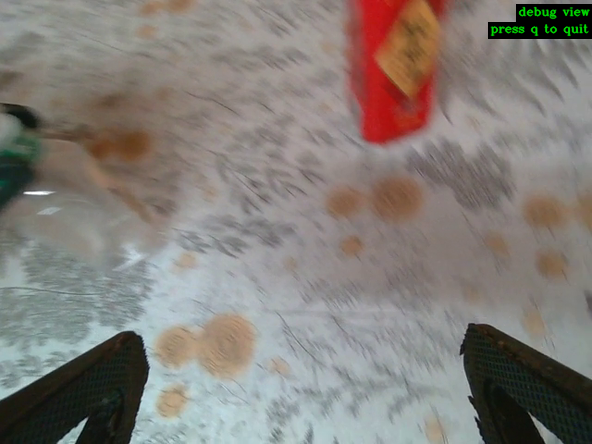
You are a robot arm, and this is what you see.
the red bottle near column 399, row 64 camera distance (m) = 0.221
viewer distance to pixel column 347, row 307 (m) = 0.262
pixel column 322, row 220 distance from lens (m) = 0.291
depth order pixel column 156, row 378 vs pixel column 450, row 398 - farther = pixel column 156, row 378
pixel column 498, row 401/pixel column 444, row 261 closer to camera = pixel column 498, row 401
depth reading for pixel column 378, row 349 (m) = 0.247
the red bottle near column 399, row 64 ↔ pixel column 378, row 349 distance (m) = 0.187
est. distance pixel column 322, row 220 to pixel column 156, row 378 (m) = 0.175
